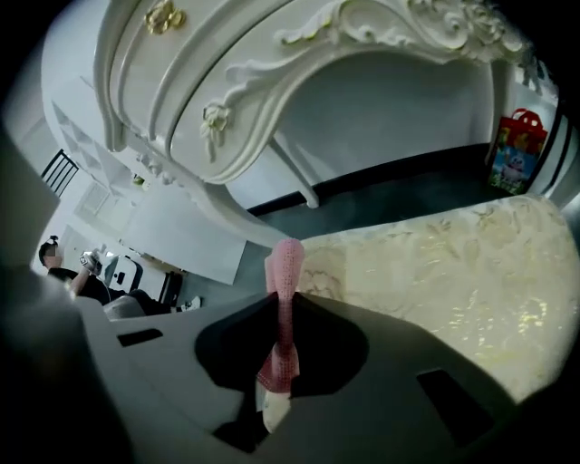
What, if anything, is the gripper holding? A pink fabric item
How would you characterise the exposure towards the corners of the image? Very dark, with heavy vignetting
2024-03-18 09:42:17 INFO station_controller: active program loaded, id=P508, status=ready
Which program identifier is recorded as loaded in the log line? P508
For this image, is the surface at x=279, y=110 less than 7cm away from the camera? nope
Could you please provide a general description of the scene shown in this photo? The photo shows an indoor room viewed through a wide-angle camera, with ornate white furniture featuring carved details and gold-coloured accents. A cream, patterned padded surface lies in front of it, and a pink fabric item is visible at the gripper. A colourful bag stands on the right, and a person in dark clothing is visible in the background on the left.
